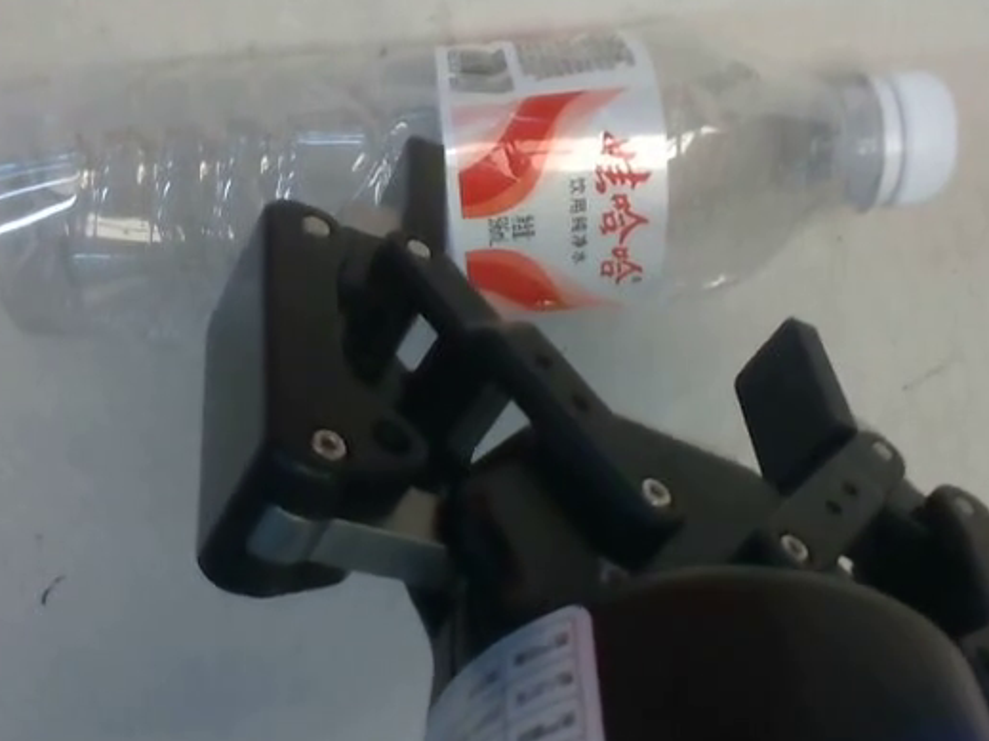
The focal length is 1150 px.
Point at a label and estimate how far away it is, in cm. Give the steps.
Position in the image: (555, 126)
Opposite edges: (548, 39), (568, 306)
Apparent size = √((568 − 548)² + (306 − 39)²) = 268 px
True size ≈ 6.3 cm
Depth = focal length × true size / apparent size = 1150 × 6.3 / 268 = 27.0 cm
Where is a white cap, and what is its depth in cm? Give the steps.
Position in the image: (919, 101)
Opposite edges: (913, 71), (917, 202)
Apparent size = √((917 − 913)² + (202 − 71)²) = 131 px
True size ≈ 3.1 cm
Depth = focal length × true size / apparent size = 1150 × 3.1 / 131 = 27.2 cm
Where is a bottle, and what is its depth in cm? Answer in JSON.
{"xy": [631, 164], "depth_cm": 25.2}
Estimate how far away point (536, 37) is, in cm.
29.6
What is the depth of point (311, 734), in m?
0.459
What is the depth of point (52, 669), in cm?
42.8
